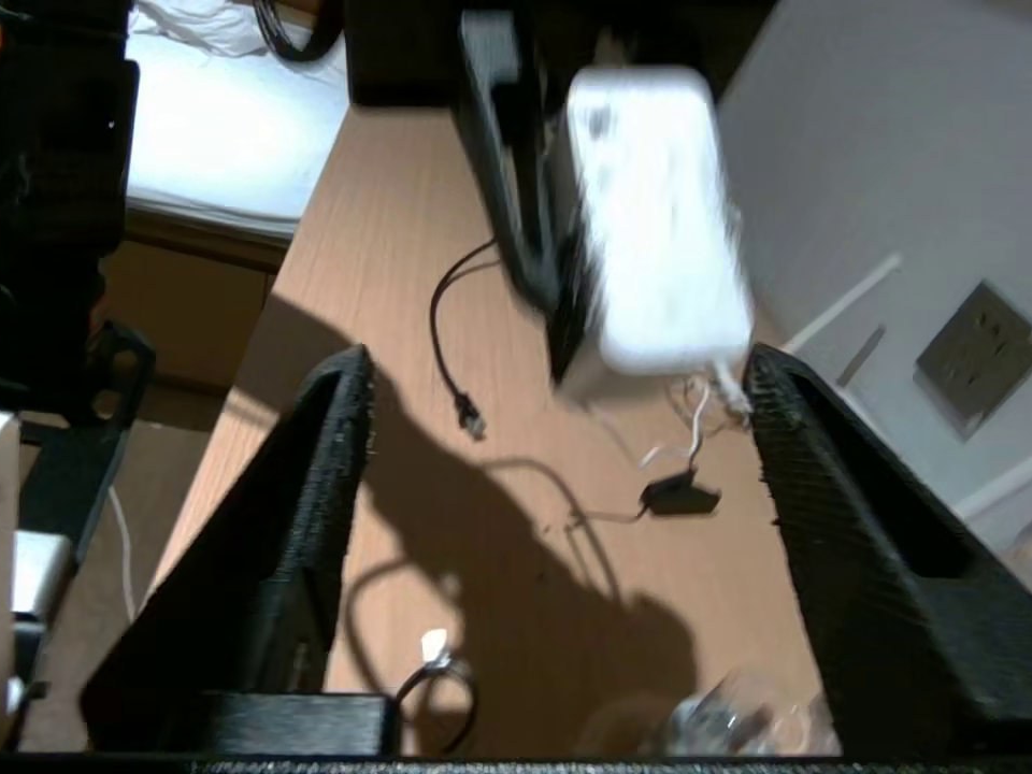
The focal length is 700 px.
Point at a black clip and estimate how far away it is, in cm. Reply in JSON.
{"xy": [681, 496], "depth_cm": 55.5}
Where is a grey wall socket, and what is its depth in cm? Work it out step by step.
Location: (985, 356)
Opposite edges: (935, 404), (1019, 313)
Span in the image = sqrt((1019 - 935)^2 + (404 - 313)^2) = 124 px
Real span ≈ 10.4 cm
Depth = focal length * real span / span in the image = 700 * 10.4 / 124 = 58.7 cm
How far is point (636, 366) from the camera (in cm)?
12.1
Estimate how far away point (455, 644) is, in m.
0.394
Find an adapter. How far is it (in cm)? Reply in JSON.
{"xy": [662, 227], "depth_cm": 12.5}
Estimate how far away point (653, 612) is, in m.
0.460
